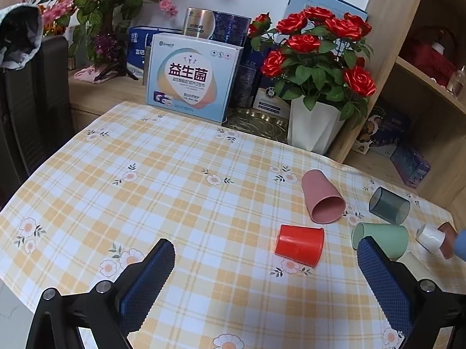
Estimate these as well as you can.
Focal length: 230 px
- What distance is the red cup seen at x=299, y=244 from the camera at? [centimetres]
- That's 32 centimetres.
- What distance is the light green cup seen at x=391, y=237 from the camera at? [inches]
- Looks like 15 inches.
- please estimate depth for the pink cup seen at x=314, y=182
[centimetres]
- 45 centimetres.
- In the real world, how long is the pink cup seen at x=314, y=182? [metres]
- It's 0.12 metres long.
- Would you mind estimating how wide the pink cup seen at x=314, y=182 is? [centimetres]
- Somewhere near 7 centimetres.
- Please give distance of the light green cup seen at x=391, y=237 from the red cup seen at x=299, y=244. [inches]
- Somewhere around 8 inches.
